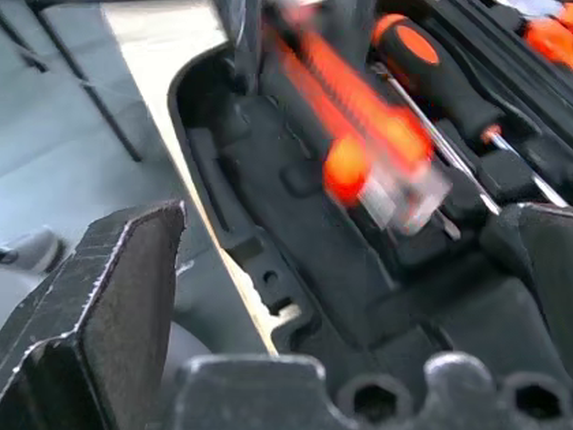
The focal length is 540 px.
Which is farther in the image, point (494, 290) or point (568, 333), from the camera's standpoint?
point (494, 290)

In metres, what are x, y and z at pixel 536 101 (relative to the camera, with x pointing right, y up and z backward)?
(0.106, 0.048, -0.221)

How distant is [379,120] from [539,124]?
0.095 meters

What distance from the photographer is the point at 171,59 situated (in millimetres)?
321

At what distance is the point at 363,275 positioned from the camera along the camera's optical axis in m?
0.210

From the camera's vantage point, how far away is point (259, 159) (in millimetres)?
249

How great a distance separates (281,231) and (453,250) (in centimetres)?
6.9

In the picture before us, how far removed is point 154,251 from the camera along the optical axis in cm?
8.8

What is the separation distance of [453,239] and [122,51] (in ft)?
0.767

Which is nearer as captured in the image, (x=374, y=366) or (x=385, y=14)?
(x=374, y=366)

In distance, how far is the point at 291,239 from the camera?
0.222 m

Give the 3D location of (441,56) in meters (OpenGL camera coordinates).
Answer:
(0.071, 0.073, -0.244)

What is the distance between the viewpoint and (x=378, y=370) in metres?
0.180

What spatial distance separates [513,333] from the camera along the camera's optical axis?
0.591 feet

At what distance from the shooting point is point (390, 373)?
0.599ft

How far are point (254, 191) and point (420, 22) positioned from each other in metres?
0.123

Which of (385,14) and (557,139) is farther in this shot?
(385,14)

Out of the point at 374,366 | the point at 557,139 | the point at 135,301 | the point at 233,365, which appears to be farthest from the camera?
the point at 557,139

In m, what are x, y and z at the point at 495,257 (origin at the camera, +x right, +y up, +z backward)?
(0.079, -0.016, -0.199)

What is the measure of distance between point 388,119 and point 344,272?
0.228ft

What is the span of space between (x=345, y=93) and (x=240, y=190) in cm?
7.7

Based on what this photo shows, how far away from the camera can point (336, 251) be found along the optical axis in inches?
8.55

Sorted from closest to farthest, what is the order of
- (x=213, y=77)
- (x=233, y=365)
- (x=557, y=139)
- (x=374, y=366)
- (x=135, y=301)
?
(x=233, y=365), (x=135, y=301), (x=374, y=366), (x=557, y=139), (x=213, y=77)
